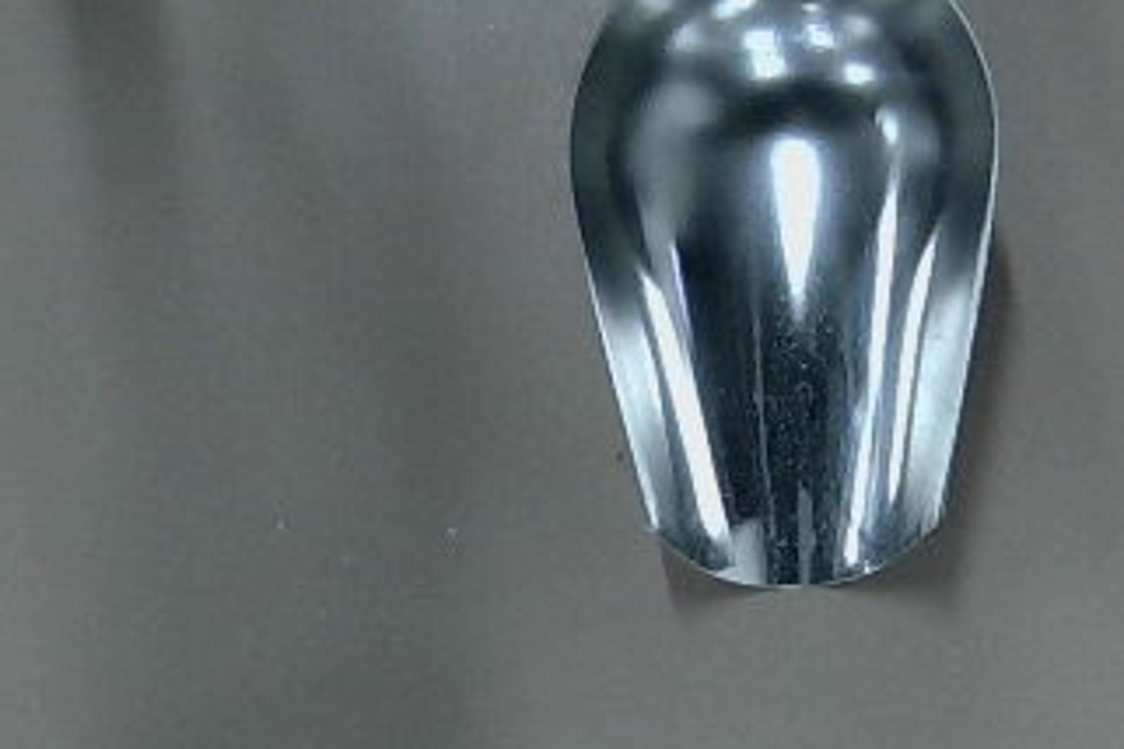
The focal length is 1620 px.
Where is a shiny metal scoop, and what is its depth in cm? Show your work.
Location: (782, 141)
Edge pixels: (572, 178), (992, 178)
Size in pixels = 992 - 572 = 420 px
Physical size ≈ 9.5 cm
Distance = focal length * physical size / size in pixels = 1620 * 9.5 / 420 = 36.6 cm
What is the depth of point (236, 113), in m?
0.413
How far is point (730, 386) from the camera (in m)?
0.374
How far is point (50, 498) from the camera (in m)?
0.411
